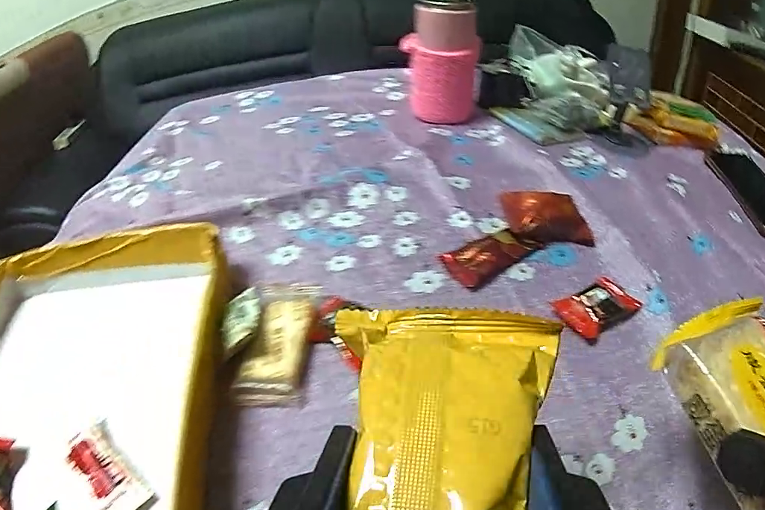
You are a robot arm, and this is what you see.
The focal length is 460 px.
the red candy packet @ (547, 217) real width (inches)	1.5
farther from lens, the red candy packet @ (547, 217) or the plain yellow snack pouch @ (451, 385)	red candy packet
